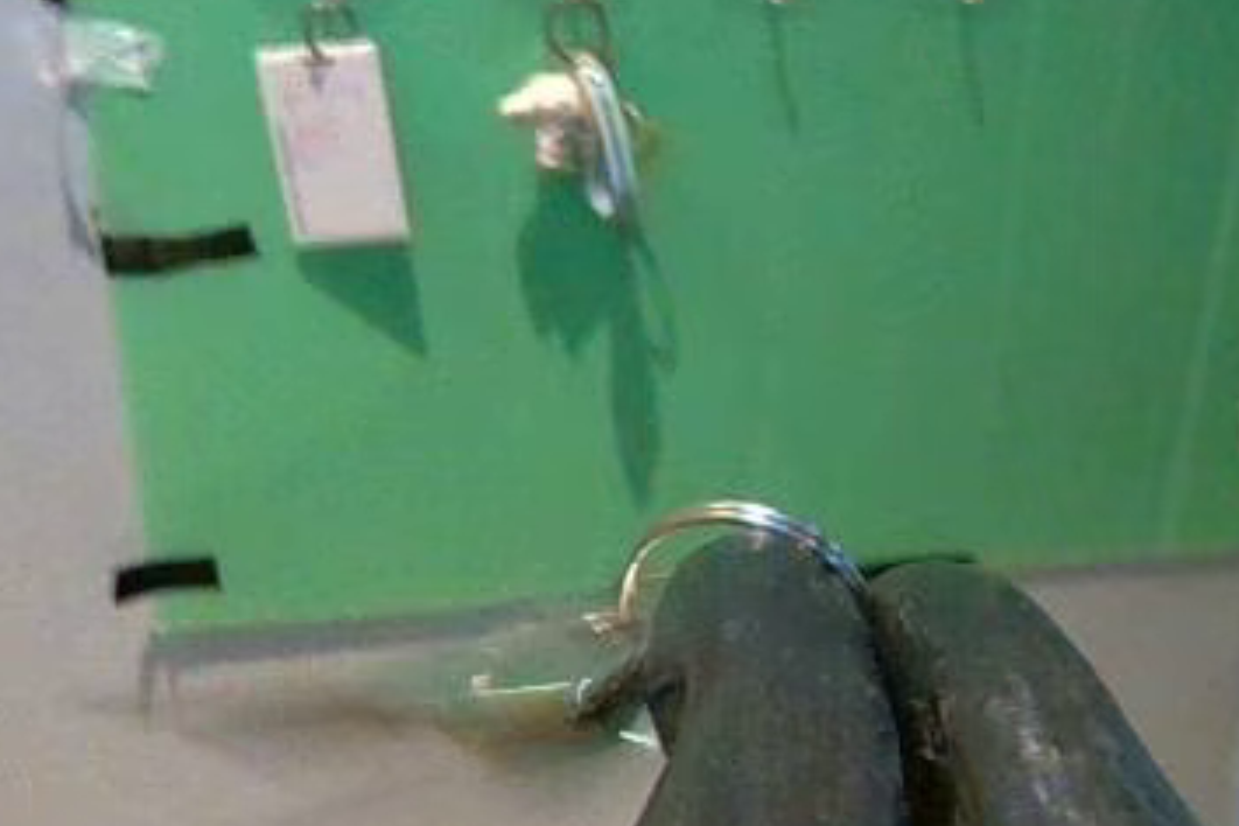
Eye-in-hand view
Drag the white tag at (327,113) horizontally toward the nearest side edge of the frame. Which of its sides is at the front, left or right? -> Left
Hit the white tag at (327,113) sideways toward the farthest side edge of the frame. Which way is that, left or right? -> Right
If the green board at (964,278) had to be moved to sit on the centre marker, should it go left or right? -> Left
